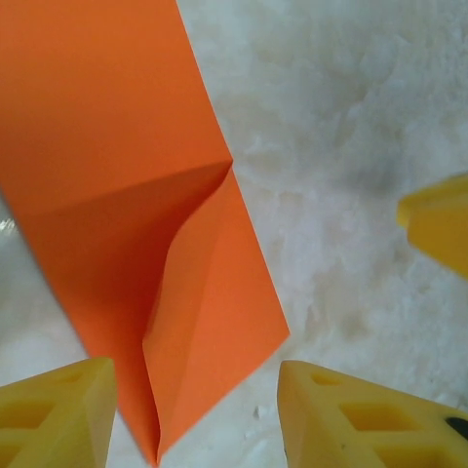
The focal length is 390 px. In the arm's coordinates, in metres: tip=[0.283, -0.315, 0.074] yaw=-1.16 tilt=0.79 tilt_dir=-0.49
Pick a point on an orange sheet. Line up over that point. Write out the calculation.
Orange sheet: at (78, 95)
Where the gripper would land: (96, 331)
Error right in the picture ≈ -0.009 m
Error up in the picture ≈ 0.086 m
Picture right, in the arm's axes = (cos(yaw), sin(yaw)) = (cos(-1.16), sin(-1.16)) = (0.399, -0.917)
Picture up, in the arm's axes = (-sin(yaw), cos(yaw)) = (0.917, 0.399)
Move = error right × picture right + error up × picture up = -0.009 × (0.399, -0.917) + 0.086 × (0.917, 0.399) = (0.075, 0.043) m
New position = tip + move = (0.283, -0.315) + (0.075, 0.043) = (0.358, -0.272) m
Length of the move = √(0.075² + 0.043²) = 0.086 m
Lined up already (within 0.02 m)? 0.086 ≥ 0.02, so no
